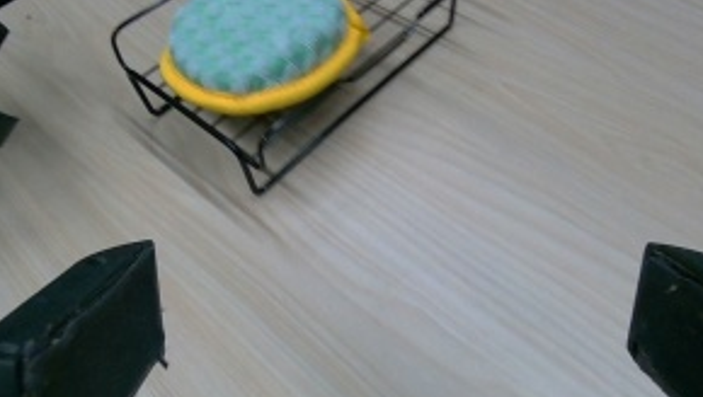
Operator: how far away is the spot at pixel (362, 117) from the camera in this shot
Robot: ~35.2 cm
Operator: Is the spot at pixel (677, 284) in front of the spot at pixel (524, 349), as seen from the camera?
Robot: yes
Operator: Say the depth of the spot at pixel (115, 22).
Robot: ~43.5 cm
